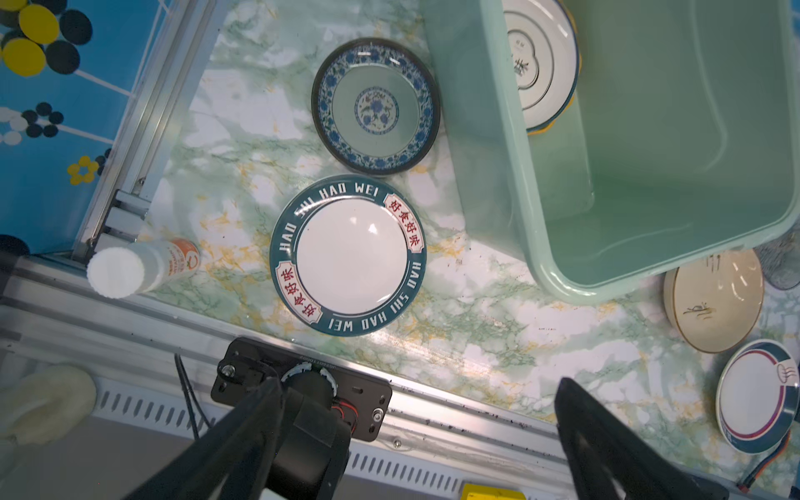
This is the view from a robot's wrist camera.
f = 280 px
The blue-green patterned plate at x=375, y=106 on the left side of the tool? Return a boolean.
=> true
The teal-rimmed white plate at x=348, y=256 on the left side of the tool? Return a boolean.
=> true
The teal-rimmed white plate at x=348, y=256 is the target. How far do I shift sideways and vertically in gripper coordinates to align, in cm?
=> 8.2 cm to the left; 9.2 cm down
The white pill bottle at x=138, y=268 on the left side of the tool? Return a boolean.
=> true
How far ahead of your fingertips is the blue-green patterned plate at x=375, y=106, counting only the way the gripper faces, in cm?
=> approx. 31.4 cm
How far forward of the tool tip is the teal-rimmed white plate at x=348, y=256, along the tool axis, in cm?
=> approx. 24.1 cm
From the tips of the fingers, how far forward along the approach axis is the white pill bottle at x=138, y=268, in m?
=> approx. 0.139 m
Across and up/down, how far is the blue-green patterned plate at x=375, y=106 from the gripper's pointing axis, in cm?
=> 4.7 cm to the left; 6.5 cm up
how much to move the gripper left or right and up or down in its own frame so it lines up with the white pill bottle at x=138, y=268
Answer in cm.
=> 23.5 cm to the left; 4.4 cm down
